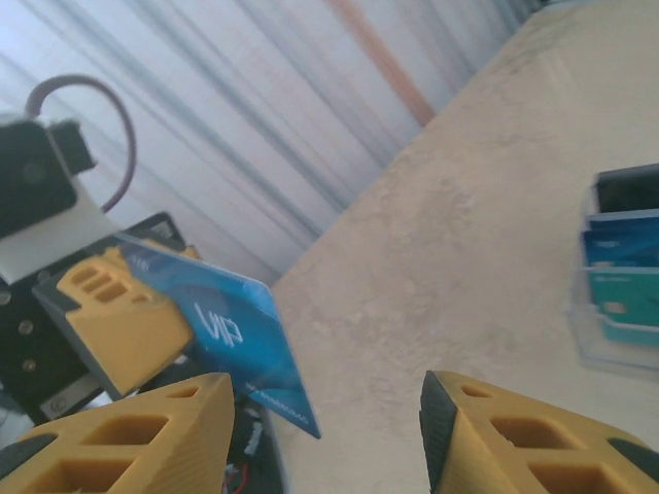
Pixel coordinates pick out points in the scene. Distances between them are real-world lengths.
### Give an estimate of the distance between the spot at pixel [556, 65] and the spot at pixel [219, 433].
Approximately 62.9 cm.

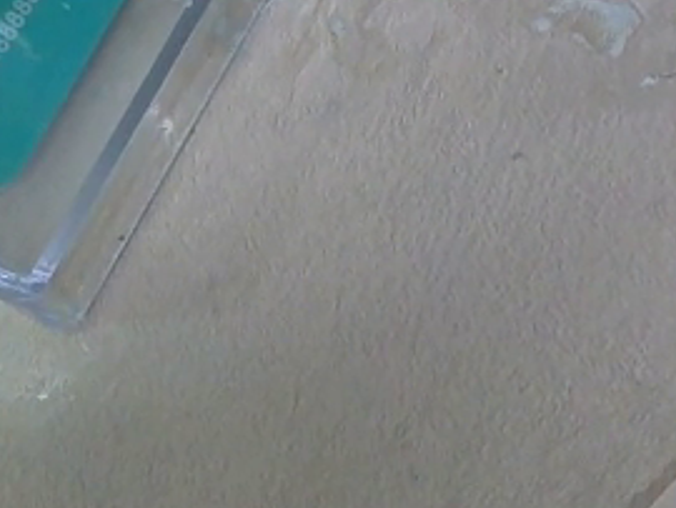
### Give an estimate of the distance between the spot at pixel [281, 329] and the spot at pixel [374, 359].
Approximately 1.5 cm.

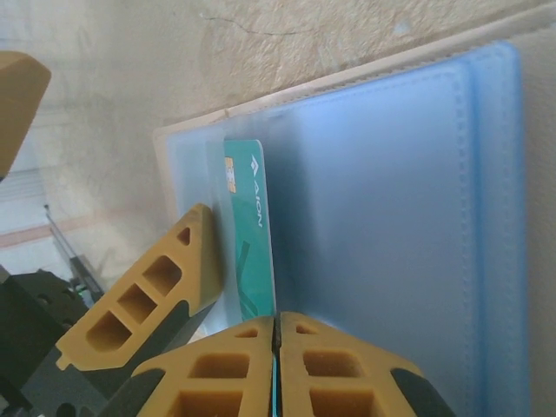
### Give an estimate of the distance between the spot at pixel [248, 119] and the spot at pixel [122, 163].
Approximately 14.8 cm.

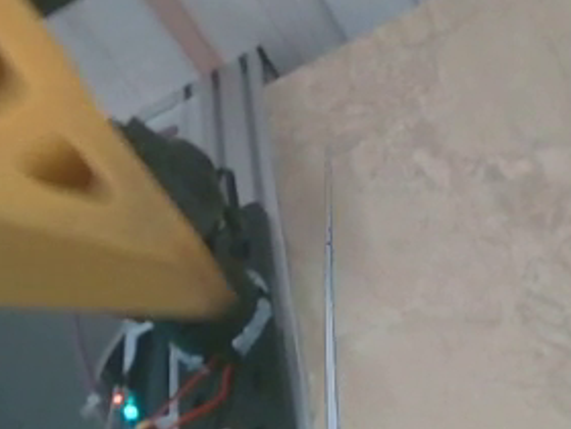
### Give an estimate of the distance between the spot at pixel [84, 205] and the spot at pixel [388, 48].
Approximately 58.7 cm.

